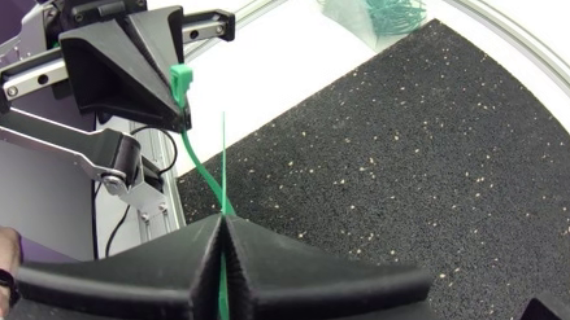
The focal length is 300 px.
Prompt: So how far away from us is pixel [300, 33] in this picture?
Response: Pixel [300, 33] sits about 0.607m away.

Prompt: What's the depth to pixel [85, 194]?
Response: Roughly 1.540m.

Prompt: What's the distance between pixel [310, 223] and pixel [277, 141]?
Response: Straight line: 0.149m.

